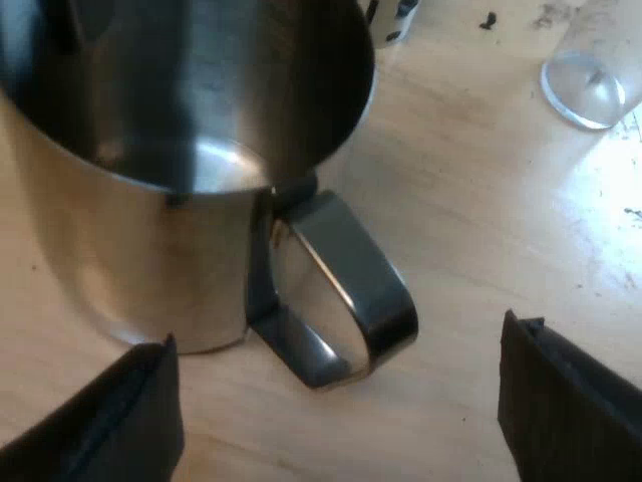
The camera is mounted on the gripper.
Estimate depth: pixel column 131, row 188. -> Somewhere near 0.109 m.
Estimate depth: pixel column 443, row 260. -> Somewhere near 0.222 m.
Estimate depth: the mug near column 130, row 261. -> Somewhere near 0.136 m.
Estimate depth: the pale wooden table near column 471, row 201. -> Somewhere near 0.236 m.
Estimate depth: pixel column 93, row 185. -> Somewhere near 0.112 m.
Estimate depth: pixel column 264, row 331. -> Somewhere near 0.171 m.
